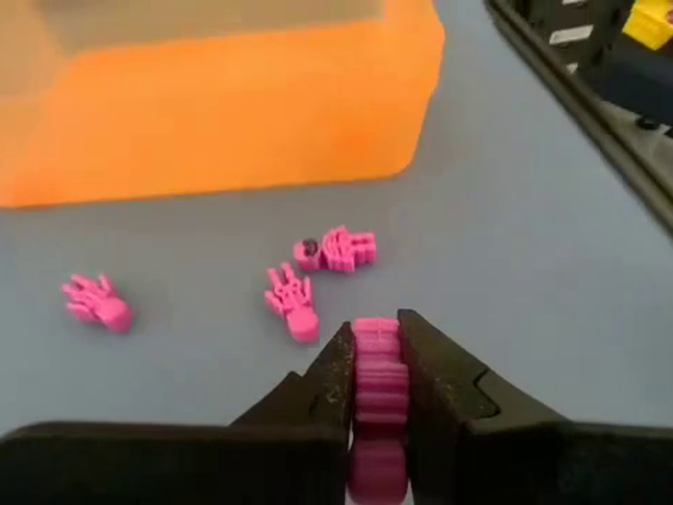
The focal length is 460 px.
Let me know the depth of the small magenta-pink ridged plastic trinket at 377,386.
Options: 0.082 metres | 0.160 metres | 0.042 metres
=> 0.082 metres
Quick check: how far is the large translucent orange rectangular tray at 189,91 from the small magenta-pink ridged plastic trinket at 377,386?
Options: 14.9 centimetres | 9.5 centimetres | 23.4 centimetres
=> 14.9 centimetres
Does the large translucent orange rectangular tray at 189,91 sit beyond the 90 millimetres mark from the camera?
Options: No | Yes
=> Yes
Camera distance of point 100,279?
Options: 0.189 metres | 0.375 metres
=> 0.189 metres
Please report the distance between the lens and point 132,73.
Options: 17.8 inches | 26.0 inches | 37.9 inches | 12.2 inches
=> 12.2 inches
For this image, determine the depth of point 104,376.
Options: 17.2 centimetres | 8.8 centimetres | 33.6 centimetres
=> 17.2 centimetres
